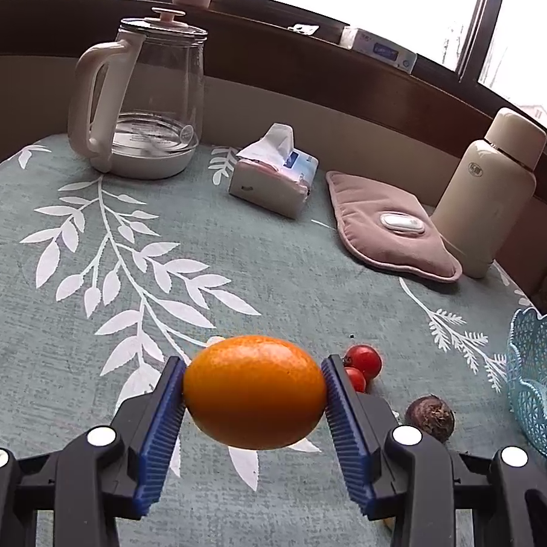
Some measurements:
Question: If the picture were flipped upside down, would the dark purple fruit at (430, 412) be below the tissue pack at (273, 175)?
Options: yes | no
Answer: no

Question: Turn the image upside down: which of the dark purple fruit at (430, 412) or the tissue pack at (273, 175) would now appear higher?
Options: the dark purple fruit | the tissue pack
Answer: the dark purple fruit

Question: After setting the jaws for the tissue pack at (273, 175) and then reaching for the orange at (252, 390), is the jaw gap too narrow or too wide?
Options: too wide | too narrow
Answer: too wide

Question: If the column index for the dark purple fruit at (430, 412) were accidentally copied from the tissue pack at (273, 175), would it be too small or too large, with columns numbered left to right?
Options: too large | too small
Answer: too small

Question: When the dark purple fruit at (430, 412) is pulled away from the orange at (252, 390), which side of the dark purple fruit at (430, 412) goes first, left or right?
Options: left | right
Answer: right

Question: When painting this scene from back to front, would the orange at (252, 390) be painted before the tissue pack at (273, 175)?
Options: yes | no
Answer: no

